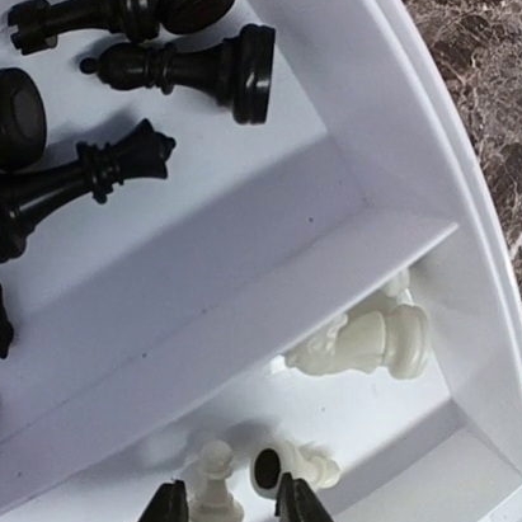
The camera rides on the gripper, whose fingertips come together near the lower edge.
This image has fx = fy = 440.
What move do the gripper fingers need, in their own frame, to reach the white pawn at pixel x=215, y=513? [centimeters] Go 0.4 centimeters to the left, 0.6 centimeters down and 0.0 centimeters back.
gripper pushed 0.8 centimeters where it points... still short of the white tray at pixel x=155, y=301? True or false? true
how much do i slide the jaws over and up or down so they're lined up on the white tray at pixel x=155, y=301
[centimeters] 1.7 centimeters to the left and 4.3 centimeters up should do it.
